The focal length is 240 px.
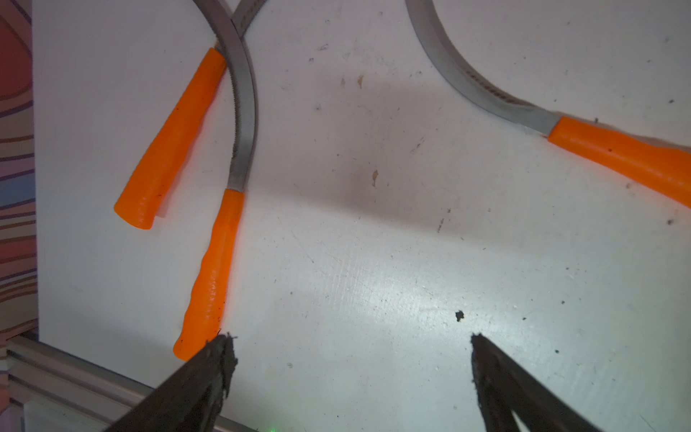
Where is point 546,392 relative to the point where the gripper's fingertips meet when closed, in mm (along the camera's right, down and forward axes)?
(55, -5, -29)

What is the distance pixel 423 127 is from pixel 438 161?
0.078ft

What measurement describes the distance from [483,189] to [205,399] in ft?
0.58

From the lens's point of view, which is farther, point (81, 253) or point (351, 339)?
point (81, 253)

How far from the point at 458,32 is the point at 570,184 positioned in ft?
0.38

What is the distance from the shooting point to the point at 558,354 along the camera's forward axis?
16.7cm

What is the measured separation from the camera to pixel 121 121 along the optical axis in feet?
0.69

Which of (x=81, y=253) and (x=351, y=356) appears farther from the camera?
(x=81, y=253)

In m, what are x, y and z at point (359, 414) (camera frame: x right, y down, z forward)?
(0.012, 0.158, 0.202)

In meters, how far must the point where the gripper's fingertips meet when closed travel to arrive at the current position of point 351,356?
0.12

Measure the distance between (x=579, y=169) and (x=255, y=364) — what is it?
0.919ft

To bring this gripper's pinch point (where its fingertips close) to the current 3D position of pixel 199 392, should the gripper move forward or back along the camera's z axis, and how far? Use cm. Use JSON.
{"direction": "back", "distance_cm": 1.9}

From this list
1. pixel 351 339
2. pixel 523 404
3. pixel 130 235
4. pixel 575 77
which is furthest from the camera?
pixel 130 235

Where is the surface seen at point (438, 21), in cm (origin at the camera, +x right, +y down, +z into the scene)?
(5.9, -11.5, 15.5)

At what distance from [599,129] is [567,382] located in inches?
6.25

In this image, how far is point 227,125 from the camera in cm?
19.1

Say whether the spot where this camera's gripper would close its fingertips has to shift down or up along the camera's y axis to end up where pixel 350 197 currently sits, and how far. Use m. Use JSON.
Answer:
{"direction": "up", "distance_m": 0.061}

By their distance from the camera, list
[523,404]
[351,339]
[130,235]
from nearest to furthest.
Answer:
[523,404] < [351,339] < [130,235]

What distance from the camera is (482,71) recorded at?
154 millimetres

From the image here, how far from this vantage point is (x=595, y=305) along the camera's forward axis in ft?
0.52

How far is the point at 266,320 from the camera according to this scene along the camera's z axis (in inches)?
8.16

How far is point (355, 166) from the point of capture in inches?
6.96

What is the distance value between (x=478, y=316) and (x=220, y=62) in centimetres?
25.7

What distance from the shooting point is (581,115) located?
14.8cm

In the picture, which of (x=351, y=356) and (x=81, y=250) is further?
(x=81, y=250)

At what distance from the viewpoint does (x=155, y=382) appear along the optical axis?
0.24 m

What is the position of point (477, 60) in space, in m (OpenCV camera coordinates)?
(0.084, -0.091, 0.154)
